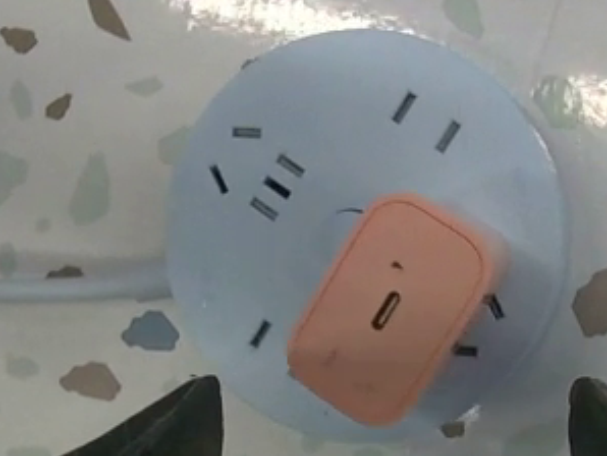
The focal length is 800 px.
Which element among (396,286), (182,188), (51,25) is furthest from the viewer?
(51,25)

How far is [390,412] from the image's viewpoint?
0.147 metres

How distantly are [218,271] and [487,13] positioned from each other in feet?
0.318

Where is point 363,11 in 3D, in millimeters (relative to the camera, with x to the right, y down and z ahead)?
(17, -59, 223)

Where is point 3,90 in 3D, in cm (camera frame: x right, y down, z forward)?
(-9.2, -4.2, 26.3)

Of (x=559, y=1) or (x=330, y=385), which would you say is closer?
(x=330, y=385)

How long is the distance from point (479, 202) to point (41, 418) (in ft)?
0.521

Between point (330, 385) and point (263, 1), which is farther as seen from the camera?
point (263, 1)

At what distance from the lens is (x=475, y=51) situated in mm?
213

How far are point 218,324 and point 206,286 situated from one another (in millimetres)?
10

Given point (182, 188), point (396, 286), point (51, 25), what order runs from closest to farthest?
1. point (396, 286)
2. point (182, 188)
3. point (51, 25)

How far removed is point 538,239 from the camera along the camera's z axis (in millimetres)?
178

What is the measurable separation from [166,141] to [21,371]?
88mm

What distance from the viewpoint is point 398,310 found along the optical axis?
0.147 metres

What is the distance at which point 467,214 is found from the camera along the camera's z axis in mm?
184

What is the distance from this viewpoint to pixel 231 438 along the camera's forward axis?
23.6 centimetres

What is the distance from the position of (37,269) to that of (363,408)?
0.146 meters

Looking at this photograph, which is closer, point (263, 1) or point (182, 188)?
point (182, 188)

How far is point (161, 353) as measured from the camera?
24.4 centimetres

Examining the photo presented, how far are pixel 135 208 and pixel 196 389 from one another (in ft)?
0.389

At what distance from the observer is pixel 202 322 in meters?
0.208

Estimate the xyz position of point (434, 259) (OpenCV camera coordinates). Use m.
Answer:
(0.024, 0.006, 0.144)

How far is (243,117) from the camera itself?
204 millimetres
